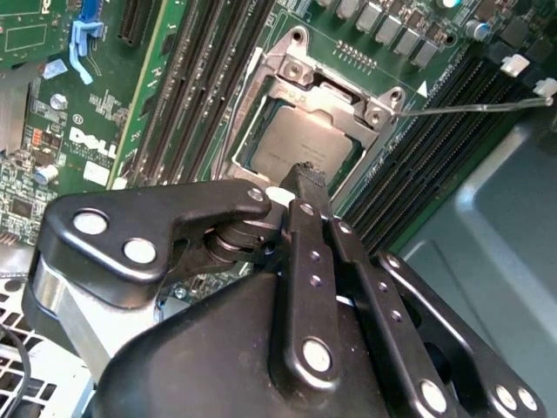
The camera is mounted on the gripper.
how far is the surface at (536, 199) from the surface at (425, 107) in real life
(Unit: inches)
2.6
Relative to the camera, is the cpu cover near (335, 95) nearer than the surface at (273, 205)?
no
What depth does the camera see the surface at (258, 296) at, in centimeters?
7.9
